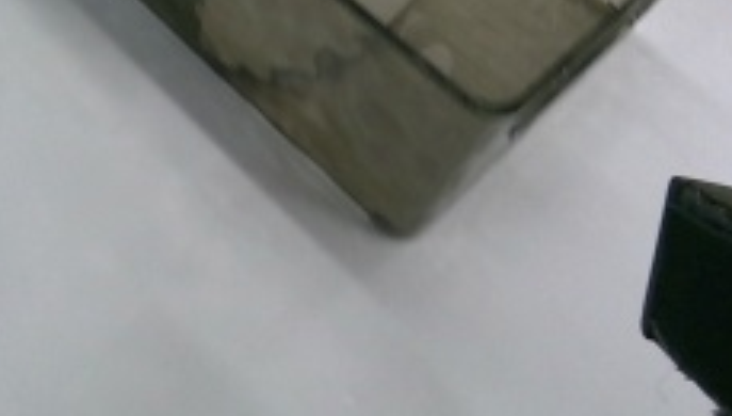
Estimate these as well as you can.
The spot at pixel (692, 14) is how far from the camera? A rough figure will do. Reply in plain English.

311 millimetres or so.

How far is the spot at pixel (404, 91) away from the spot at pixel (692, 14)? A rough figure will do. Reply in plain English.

Somewhere around 192 millimetres.

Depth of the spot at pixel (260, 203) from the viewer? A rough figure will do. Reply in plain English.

Around 224 millimetres.

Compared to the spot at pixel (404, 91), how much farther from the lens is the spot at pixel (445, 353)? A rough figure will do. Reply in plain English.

The spot at pixel (445, 353) sits 44 millimetres further back.

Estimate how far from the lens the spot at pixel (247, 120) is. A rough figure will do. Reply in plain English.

Roughly 236 millimetres.

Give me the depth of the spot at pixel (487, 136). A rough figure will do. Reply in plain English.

Maybe 172 millimetres.

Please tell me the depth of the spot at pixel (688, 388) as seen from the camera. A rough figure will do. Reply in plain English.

I'd say 234 millimetres.

